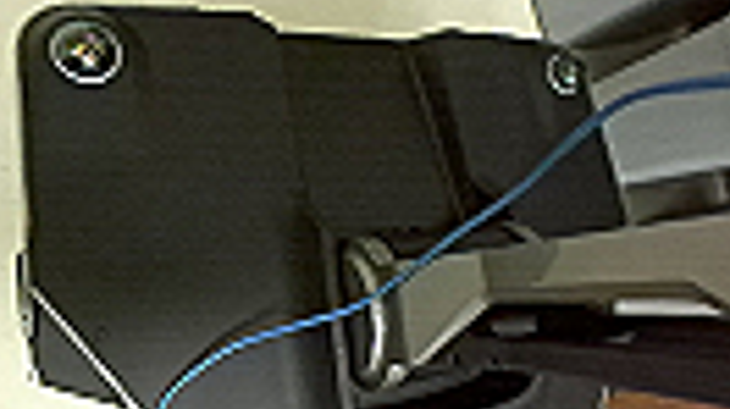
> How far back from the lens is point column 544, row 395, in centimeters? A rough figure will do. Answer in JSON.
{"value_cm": 49}
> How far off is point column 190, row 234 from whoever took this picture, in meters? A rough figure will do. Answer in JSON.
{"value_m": 0.41}
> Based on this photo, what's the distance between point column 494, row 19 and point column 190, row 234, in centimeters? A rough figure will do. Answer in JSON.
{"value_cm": 82}
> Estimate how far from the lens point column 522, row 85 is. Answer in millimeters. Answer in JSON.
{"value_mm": 620}
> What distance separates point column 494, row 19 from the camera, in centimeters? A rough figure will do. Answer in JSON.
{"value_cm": 102}
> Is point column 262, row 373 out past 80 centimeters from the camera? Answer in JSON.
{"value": false}
